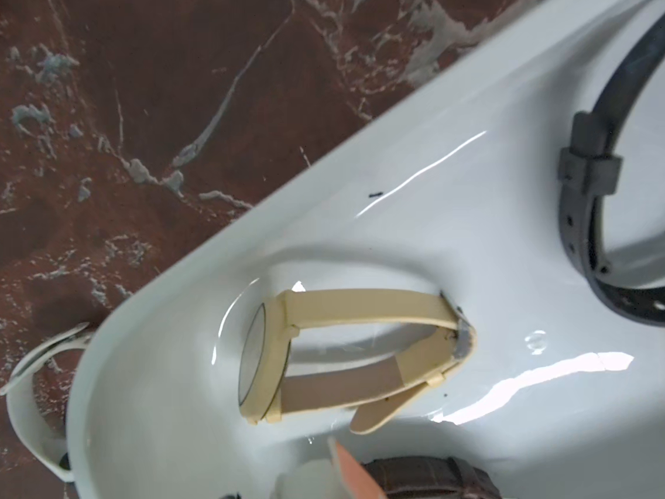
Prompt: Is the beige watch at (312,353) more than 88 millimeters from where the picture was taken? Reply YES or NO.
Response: YES

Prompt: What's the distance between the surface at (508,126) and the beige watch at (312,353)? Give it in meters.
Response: 0.090 meters

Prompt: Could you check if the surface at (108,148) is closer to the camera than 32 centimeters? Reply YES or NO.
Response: YES

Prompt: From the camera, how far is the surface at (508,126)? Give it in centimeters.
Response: 12.6 centimeters

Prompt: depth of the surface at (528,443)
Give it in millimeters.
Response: 148 millimeters

